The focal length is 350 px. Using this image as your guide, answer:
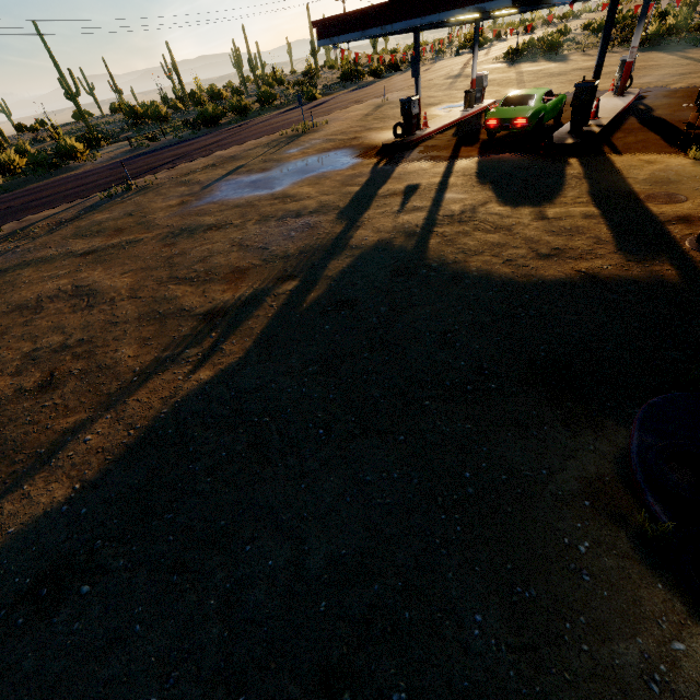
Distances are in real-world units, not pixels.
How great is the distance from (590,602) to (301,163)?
17843 millimetres

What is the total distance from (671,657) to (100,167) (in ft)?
102

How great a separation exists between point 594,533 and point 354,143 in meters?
19.3

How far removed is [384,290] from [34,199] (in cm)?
2112

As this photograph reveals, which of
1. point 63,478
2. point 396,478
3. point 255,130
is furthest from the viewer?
point 255,130

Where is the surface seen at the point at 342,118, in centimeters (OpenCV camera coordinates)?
(-49, -1589, 2405)

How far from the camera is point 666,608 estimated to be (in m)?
2.80

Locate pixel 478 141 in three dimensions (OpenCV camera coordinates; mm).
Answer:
(5499, -8916, 14977)

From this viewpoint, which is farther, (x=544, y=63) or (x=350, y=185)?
(x=544, y=63)

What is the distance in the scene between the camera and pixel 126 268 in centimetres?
996

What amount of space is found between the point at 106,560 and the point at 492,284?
23.3 ft

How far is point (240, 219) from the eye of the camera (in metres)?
11.7

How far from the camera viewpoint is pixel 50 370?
676 centimetres

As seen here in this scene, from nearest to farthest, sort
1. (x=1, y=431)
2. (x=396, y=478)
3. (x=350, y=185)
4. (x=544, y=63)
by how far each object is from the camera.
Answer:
(x=396, y=478)
(x=1, y=431)
(x=350, y=185)
(x=544, y=63)

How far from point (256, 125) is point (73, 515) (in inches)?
1200

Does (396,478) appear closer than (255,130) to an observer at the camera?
Yes

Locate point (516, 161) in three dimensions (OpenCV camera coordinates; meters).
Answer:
(5.74, -6.49, 12.05)

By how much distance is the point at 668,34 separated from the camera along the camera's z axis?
33.2 metres

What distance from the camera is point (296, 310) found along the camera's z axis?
7.11 m

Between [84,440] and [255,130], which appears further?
[255,130]

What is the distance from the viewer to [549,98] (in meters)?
14.9

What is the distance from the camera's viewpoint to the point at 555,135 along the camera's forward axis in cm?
1324

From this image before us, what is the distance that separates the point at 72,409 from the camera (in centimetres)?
585
